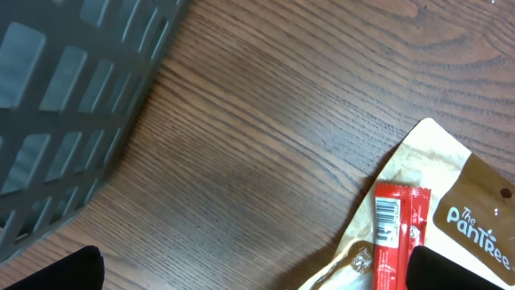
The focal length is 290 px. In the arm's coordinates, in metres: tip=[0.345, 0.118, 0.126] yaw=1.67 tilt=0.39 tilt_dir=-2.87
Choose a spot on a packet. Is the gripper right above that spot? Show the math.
Packet: at (479, 231)
Spot straight below the gripper: (261, 192)
Error right in the picture: about 0.152 m
Error up in the picture: about -0.020 m
Picture right, in the arm's axes = (cos(yaw), sin(yaw)) = (cos(1.67), sin(1.67)) = (-0.099, 0.995)
Picture up, in the arm's axes = (-sin(yaw), cos(yaw)) = (-0.995, -0.099)
Move = error right * picture right + error up * picture up = 0.152 * (-0.099, 0.995) + (-0.020) * (-0.995, -0.099) = (0.005, 0.153) m
New position = tip + move = (0.345, 0.118) + (0.005, 0.153) = (0.350, 0.271) m
Distance to move = sqrt(0.005^2 + 0.153^2) = 0.153 m
Lined up (within 0.02 m)? 0.153 >= 0.02, so no
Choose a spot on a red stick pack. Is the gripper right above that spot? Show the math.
Red stick pack: at (402, 200)
Spot straight below the gripper: (261, 192)
Error right in the picture: about 0.097 m
Error up in the picture: about 0.001 m
Picture right, in the arm's axes = (cos(yaw), sin(yaw)) = (cos(1.67), sin(1.67)) = (-0.099, 0.995)
Picture up, in the arm's axes = (-sin(yaw), cos(yaw)) = (-0.995, -0.099)
Move = error right * picture right + error up * picture up = 0.097 * (-0.099, 0.995) + 0.001 * (-0.995, -0.099) = (-0.011, 0.096) m
New position = tip + move = (0.345, 0.118) + (-0.011, 0.096) = (0.334, 0.214) m
Distance to move = sqrt((-0.011)^2 + 0.096^2) = 0.097 m
Lined up (within 0.02 m)? 0.097 >= 0.02, so no
